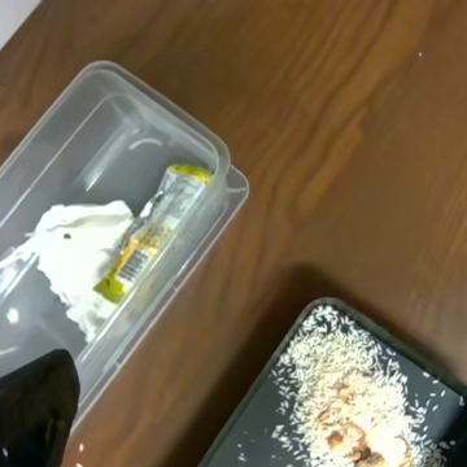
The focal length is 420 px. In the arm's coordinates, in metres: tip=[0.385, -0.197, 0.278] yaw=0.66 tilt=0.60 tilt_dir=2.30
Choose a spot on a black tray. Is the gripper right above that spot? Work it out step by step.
Black tray: pixel (459, 422)
Spot straight below the gripper: (291, 324)
Offset right in the image ≈ 0.146 m
Offset up in the image ≈ -0.083 m
Image right, in the arm's axes = (cos(yaw), sin(yaw)) = (cos(0.66), sin(0.66)) = (0.790, 0.613)
Image up, in the arm's axes = (-sin(yaw), cos(yaw)) = (-0.613, 0.790)
Move = offset right * image right + offset up * image up = 0.146 * (0.790, 0.613) + (-0.083) * (-0.613, 0.790) = (0.166, 0.024) m
Goal = tip + move = (0.385, -0.197) + (0.166, 0.024) = (0.551, -0.173) m
Distance to move = sqrt(0.166^2 + 0.024^2) = 0.168 m
Lined up (within 0.02 m)? 0.168 >= 0.02, so no
